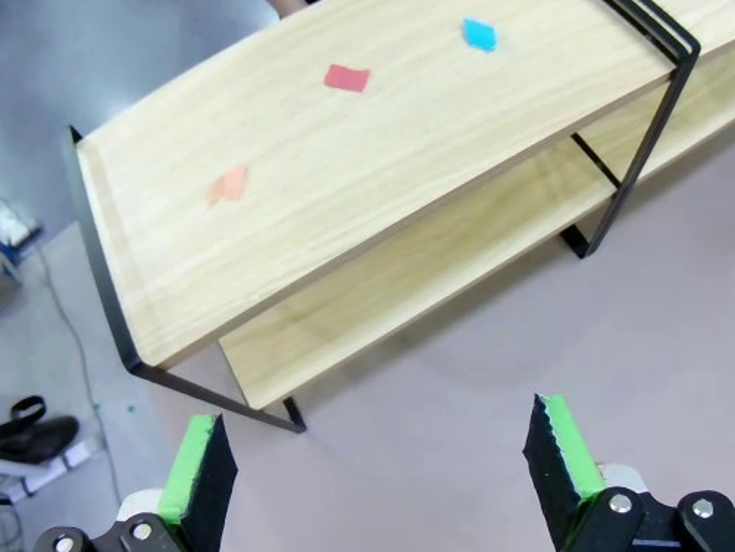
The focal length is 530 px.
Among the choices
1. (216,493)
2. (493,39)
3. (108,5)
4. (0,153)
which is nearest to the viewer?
(216,493)

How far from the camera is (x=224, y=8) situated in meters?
2.132

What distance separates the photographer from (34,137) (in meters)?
2.046

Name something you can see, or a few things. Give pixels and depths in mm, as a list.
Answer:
- shelves (391,144): 311 mm

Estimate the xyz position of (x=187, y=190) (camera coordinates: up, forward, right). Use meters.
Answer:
(0.054, 0.320, -0.113)

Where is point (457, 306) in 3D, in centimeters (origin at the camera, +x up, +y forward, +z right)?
(-3.7, 62.7, 10.7)

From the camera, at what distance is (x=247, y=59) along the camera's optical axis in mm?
356

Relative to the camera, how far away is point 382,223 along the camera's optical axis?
29.4 centimetres

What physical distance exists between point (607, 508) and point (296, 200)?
252 mm

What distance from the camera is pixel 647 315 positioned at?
58.7 cm

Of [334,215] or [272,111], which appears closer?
[334,215]

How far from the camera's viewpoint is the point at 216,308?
0.289m

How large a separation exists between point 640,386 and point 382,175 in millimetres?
442

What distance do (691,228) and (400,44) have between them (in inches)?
19.67

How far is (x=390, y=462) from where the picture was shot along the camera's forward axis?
574 mm

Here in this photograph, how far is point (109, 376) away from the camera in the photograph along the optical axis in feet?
5.141

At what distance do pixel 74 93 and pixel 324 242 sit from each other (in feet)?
7.834
